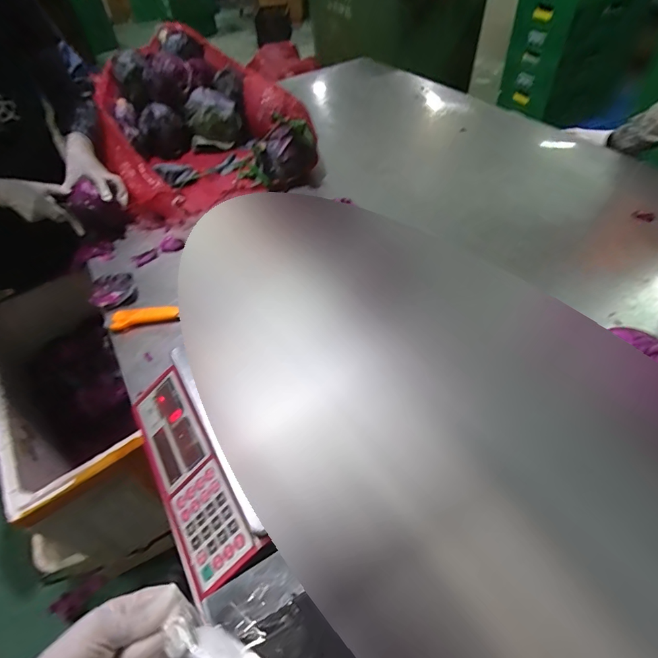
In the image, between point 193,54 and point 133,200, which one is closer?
point 133,200

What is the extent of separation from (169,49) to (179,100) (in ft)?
0.43

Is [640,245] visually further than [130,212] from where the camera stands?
No

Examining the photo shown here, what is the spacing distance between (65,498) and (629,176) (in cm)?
140.2

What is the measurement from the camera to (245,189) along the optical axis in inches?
41.21

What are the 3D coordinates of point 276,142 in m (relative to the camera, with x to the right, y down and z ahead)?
(-0.129, -0.455, 1.003)

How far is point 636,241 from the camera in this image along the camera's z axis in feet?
2.88

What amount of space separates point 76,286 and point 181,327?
0.55 metres

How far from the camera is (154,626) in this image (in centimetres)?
30.9

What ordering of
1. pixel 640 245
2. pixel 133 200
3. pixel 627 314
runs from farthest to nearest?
pixel 133 200
pixel 640 245
pixel 627 314

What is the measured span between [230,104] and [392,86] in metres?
0.62

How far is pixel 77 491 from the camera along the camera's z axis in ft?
2.46

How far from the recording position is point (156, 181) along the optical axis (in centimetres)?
101.0

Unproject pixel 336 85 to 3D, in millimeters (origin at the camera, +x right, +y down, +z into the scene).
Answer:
(31, -969, 1638)

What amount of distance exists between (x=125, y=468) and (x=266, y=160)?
0.76 metres

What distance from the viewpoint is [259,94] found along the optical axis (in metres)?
1.05

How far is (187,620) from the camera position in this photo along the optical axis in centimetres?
31.6

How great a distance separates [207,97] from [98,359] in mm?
790

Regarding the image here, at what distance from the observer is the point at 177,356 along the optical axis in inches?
22.83

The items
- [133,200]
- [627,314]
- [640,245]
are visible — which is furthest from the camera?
[133,200]

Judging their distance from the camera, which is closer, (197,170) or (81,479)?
(81,479)

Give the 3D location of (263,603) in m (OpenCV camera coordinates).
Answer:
(-0.062, 0.257, 0.385)

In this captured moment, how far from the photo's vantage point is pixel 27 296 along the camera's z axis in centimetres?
112.9
